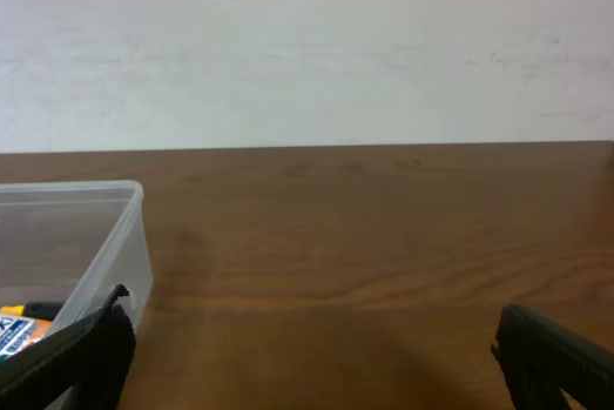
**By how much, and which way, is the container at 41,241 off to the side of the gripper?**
left 23.5 cm

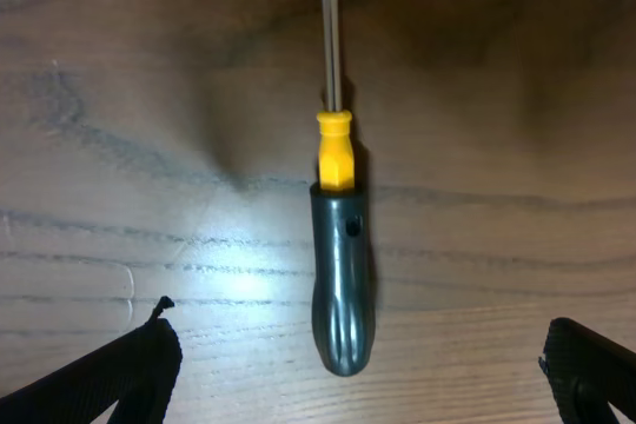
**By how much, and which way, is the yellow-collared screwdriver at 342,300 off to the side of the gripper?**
left 0.5 cm

